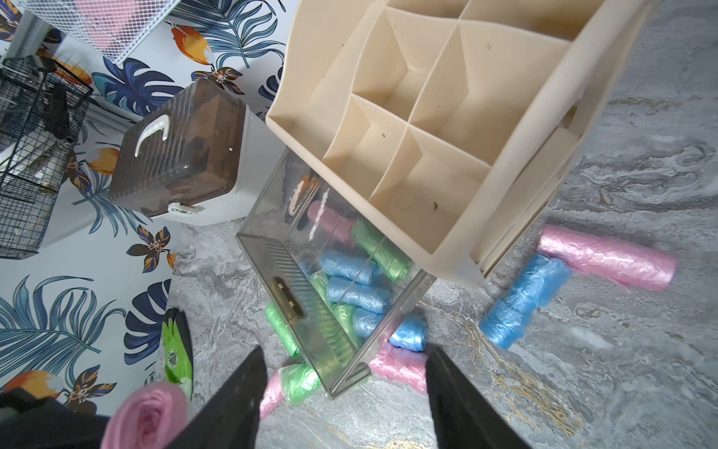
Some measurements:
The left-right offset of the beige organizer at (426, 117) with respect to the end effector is 4.6 centimetres right.
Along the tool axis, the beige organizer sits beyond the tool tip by 9.9 centimetres.
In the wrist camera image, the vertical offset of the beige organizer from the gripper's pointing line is 7.2 centimetres up.
